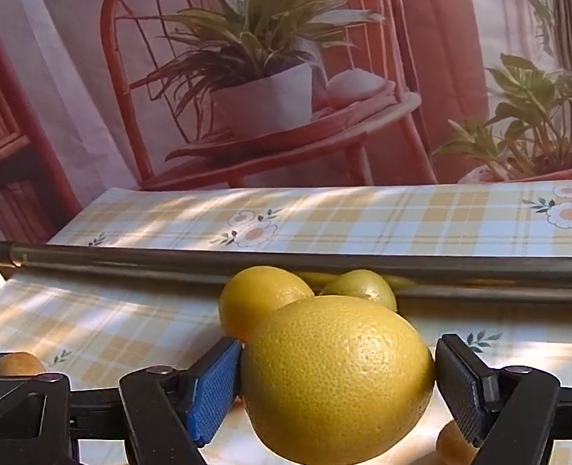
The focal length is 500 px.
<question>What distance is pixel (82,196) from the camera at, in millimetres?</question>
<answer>approximately 716 millimetres</answer>
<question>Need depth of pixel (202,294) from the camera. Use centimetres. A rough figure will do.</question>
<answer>approximately 40 centimetres</answer>
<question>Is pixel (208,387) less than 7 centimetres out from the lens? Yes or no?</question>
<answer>no</answer>
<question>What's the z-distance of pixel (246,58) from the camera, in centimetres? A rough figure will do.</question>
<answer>approximately 65 centimetres</answer>
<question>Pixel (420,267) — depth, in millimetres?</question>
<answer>approximately 304 millimetres</answer>
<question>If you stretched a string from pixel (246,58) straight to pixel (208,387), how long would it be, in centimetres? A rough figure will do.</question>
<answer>approximately 61 centimetres</answer>
